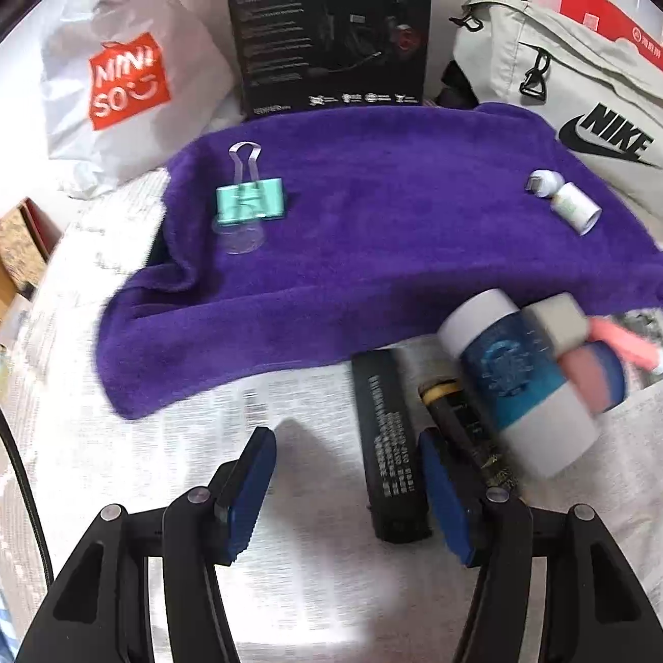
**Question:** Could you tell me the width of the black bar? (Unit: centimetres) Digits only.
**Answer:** 2.1

